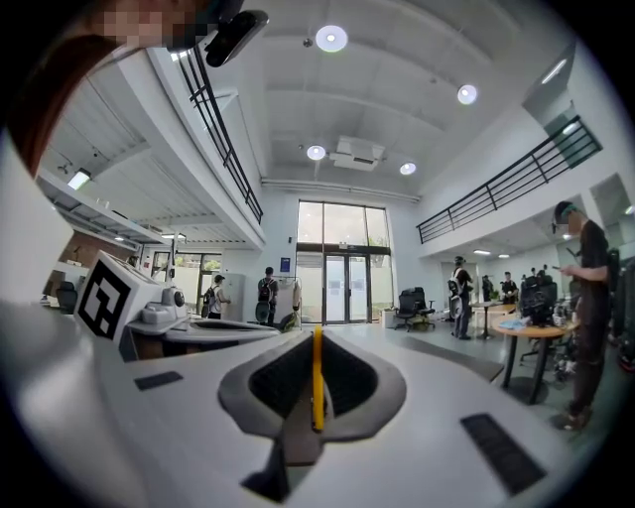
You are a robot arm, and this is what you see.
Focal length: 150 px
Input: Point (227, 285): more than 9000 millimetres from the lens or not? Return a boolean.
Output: False
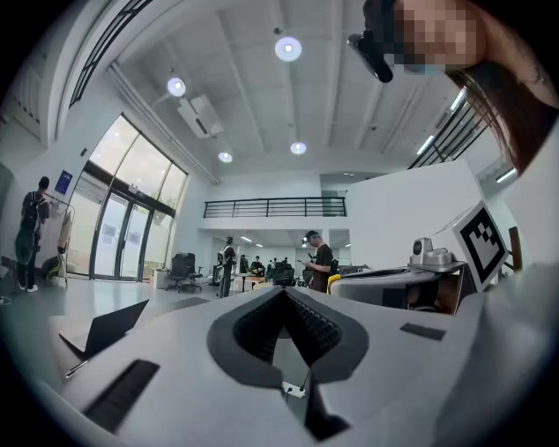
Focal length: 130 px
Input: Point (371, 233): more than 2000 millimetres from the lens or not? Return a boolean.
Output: True
